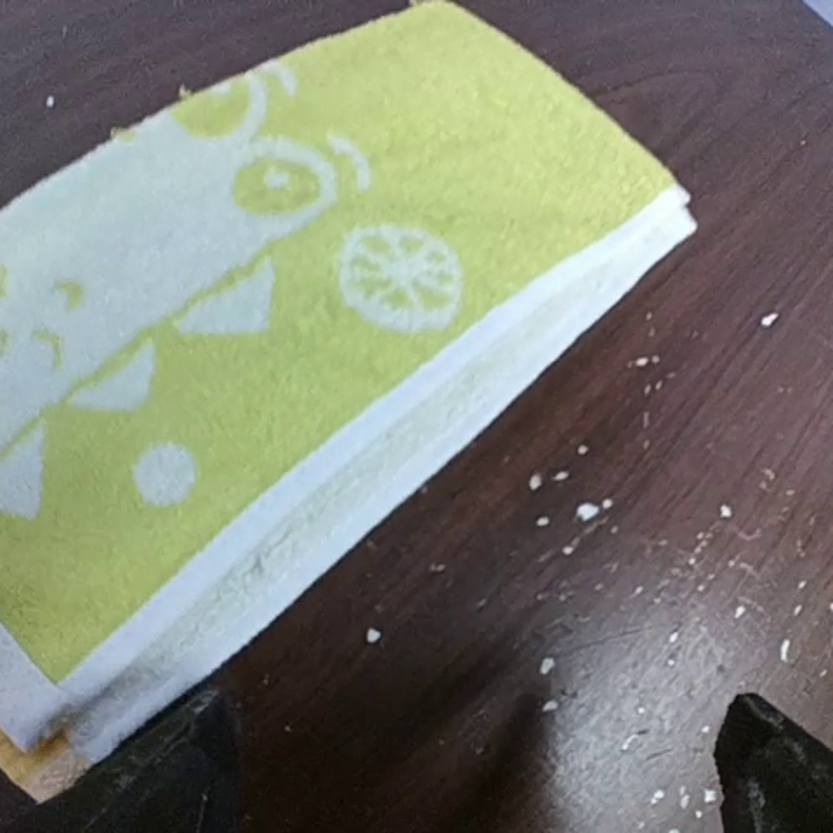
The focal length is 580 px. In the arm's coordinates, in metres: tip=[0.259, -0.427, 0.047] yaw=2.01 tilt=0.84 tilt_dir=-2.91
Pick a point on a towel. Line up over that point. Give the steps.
Towel: pixel (198, 360)
Where the gripper would land: (446, 719)
Gap right in the image: about -0.062 m
Gap up in the image: about 0.075 m
Image right, in the arm's axes = (cos(yaw), sin(yaw)) = (cos(2.01), sin(2.01)) = (-0.425, 0.905)
Image up, in the arm's axes = (-sin(yaw), cos(yaw)) = (-0.905, -0.425)
Move = gap right * image right + gap up * image up = -0.062 * (-0.425, 0.905) + 0.075 * (-0.905, -0.425) = (-0.042, -0.088) m
Goal = tip + move = (0.259, -0.427) + (-0.042, -0.088) = (0.217, -0.515) m
Length of the move = sqrt((-0.042)^2 + (-0.088)^2) = 0.098 m
Lined up already (within 0.02 m)? 0.098 >= 0.02, so no
